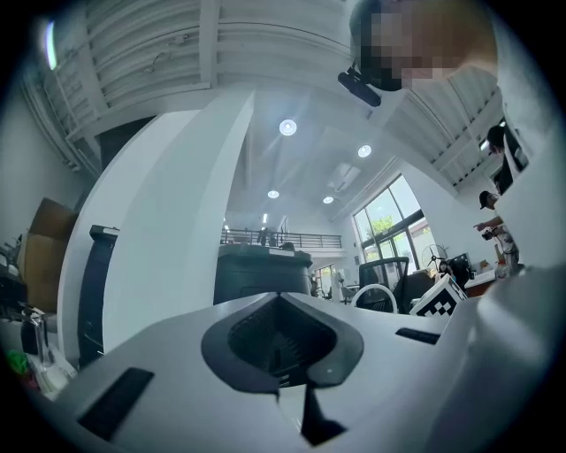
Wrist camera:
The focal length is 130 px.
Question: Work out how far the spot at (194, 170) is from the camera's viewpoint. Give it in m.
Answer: About 0.31 metres.

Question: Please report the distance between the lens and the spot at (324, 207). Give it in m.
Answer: About 7.06 metres.

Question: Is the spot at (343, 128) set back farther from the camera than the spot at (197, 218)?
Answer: Yes.

